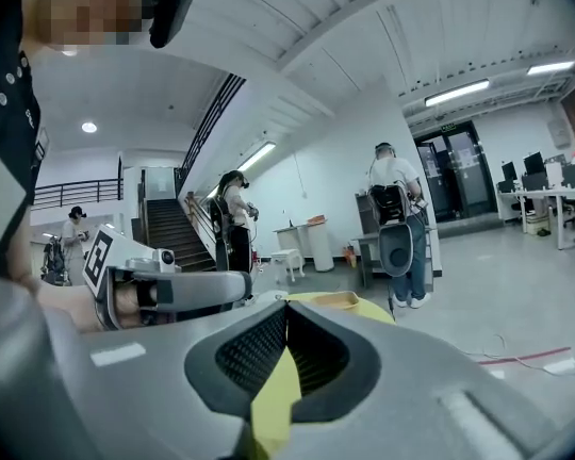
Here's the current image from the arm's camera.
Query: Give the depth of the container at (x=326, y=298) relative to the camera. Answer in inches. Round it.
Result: It's about 22in away.
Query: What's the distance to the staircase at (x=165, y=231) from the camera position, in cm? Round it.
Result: About 344cm from the camera.
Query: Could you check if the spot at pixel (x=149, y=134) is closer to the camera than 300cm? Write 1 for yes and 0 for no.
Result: 0
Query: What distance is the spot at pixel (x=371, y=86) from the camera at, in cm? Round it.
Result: About 173cm.
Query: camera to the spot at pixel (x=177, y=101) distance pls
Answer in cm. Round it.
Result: Approximately 387cm.
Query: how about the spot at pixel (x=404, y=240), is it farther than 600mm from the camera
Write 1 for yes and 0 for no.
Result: 1
